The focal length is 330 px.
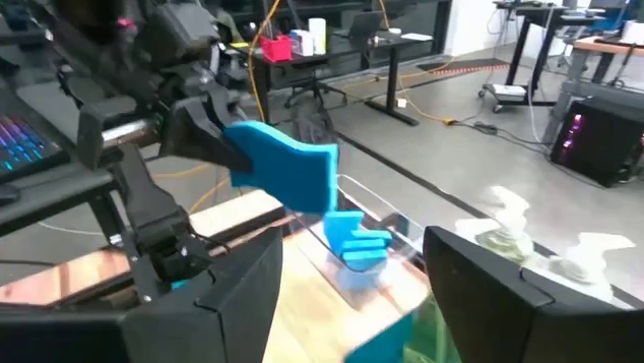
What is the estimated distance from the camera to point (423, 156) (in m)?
2.68

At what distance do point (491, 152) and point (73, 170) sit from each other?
2798mm

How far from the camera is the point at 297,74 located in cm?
354.5

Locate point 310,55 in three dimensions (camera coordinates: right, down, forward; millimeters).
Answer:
(-79, -861, 2248)

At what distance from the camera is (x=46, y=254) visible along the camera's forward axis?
1.84 m

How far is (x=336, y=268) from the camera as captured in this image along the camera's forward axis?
0.56 m

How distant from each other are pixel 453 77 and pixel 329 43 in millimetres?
2558

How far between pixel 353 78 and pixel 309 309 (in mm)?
4124

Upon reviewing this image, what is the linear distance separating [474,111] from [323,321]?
3.48 metres

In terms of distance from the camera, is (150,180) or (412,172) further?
(412,172)

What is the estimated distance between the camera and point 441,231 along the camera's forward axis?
0.324 ft

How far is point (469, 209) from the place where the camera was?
208.2 cm

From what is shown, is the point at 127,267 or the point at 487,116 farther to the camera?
the point at 487,116

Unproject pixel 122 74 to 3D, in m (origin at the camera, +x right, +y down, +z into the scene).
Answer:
(-0.167, -0.089, 0.276)

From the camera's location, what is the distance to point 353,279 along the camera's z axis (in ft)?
1.71

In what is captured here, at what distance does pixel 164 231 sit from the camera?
0.51 meters

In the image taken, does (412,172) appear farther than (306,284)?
Yes

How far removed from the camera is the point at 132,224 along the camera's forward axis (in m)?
0.49

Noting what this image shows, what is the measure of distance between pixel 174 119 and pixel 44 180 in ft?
2.28

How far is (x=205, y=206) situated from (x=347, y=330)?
6.010ft

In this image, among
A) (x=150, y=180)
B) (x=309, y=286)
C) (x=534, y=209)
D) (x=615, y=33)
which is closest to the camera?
(x=150, y=180)

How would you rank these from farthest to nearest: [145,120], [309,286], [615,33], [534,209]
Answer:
1. [615,33]
2. [534,209]
3. [309,286]
4. [145,120]

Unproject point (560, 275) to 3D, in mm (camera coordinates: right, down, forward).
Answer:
(238, 93, 322)
